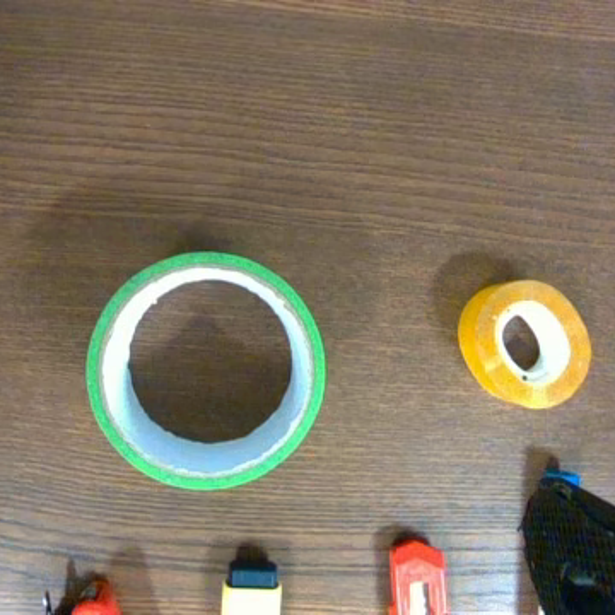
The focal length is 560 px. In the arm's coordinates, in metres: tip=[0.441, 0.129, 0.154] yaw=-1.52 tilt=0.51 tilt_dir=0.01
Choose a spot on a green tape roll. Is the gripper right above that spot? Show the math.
Green tape roll: pixel (188, 463)
Where the gripper would land: (247, 400)
Offset right in the image ≈ -0.023 m
Offset up in the image ≈ -0.020 m
Image right, in the arm's axes = (cos(yaw), sin(yaw)) = (cos(-1.52), sin(-1.52)) = (0.051, -0.999)
Image up, in the arm's axes = (-sin(yaw), cos(yaw)) = (0.999, 0.051)
Move = offset right · image right + offset up · image up = -0.023 · (0.051, -0.999) + (-0.020) · (0.999, 0.051) = (-0.021, 0.022) m
Target = tip + move = (0.441, 0.129) + (-0.021, 0.022) = (0.420, 0.151) m
Distance to move = √((-0.021)² + 0.022²) = 0.030 m
Lined up (within 0.02 m)? 0.030 ≥ 0.02, so no
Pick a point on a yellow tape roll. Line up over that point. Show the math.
Yellow tape roll: pixel (538, 386)
Where the gripper would land: (247, 400)
Offset right in the image ≈ 0.131 m
Offset up in the image ≈ 0.009 m
Image right, in the arm's axes = (cos(yaw), sin(yaw)) = (cos(-1.52), sin(-1.52)) = (0.051, -0.999)
Image up, in the arm's axes = (-sin(yaw), cos(yaw)) = (0.999, 0.051)
Move = offset right · image right + offset up · image up = 0.131 · (0.051, -0.999) + 0.009 · (0.999, 0.051) = (0.016, -0.130) m
Target = tip + move = (0.441, 0.129) + (0.016, -0.130) = (0.457, -0.001) m
Distance to move = √(0.016² + (-0.130)²) = 0.131 m
Lined up before moving (within 0.02 m)? 0.131 ≥ 0.02, so no
